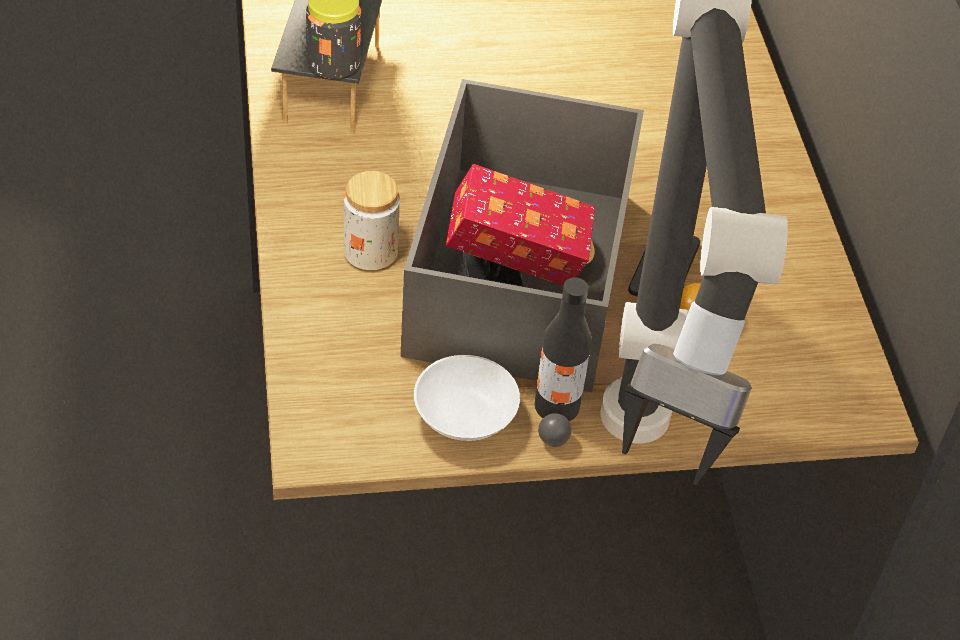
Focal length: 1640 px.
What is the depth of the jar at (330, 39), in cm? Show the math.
Physical size ~ 7.5 cm
Endpoints: (307, 39), (360, 39)
Apparent size = 360 - 307 = 53 px
Distance = focal length * physical size / apparent size = 1640 * 7.5 / 53 = 232.1 cm
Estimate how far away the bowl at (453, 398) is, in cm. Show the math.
Physical size ~ 13.5 cm
Endpoints: (414, 398), (519, 398)
Apparent size = 519 - 414 = 105 px
Distance = focal length * physical size / apparent size = 1640 * 13.5 / 105 = 210.9 cm
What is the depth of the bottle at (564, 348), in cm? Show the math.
Physical size ~ 5.7 cm
Endpoints: (543, 345), (589, 352)
Apparent size = sqrt((589 - 543)**2 + (352 - 345)**2) = 47 px
Distance = focal length * physical size / apparent size = 1640 * 5.7 / 47 = 198.9 cm
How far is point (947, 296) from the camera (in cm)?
209.2
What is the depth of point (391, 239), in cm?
225.4
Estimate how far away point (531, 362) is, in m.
2.15
